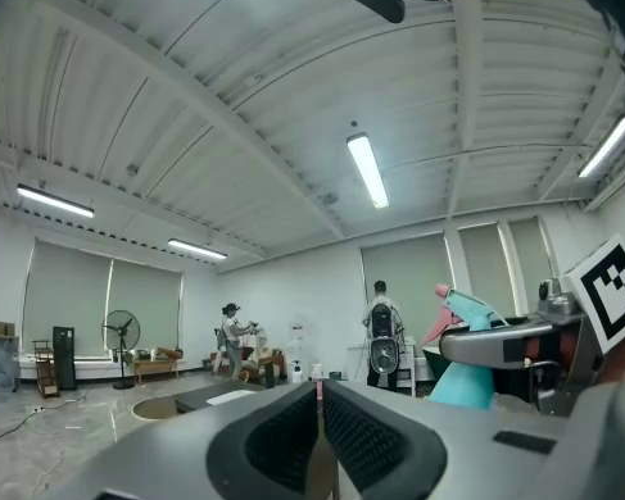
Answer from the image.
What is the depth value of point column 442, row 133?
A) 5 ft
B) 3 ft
A) 5 ft
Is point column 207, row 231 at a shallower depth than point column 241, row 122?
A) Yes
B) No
B) No
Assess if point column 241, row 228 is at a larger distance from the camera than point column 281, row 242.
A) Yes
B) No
B) No
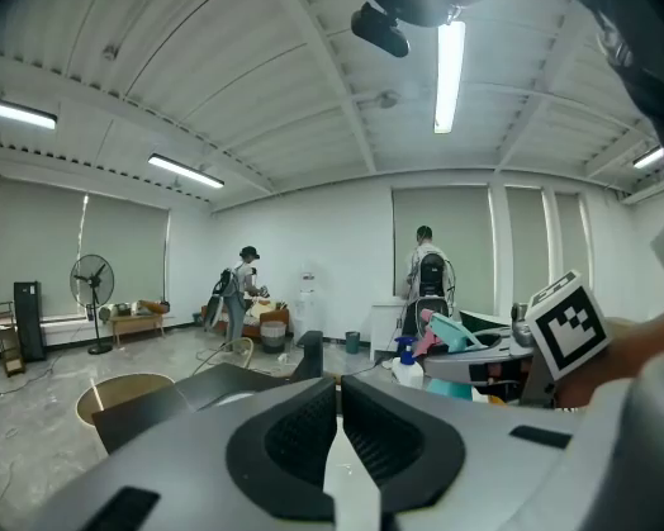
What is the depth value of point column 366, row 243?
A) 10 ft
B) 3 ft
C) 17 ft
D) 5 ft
A) 10 ft
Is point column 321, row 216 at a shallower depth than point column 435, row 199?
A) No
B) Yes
A) No
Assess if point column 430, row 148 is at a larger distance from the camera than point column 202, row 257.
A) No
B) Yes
A) No
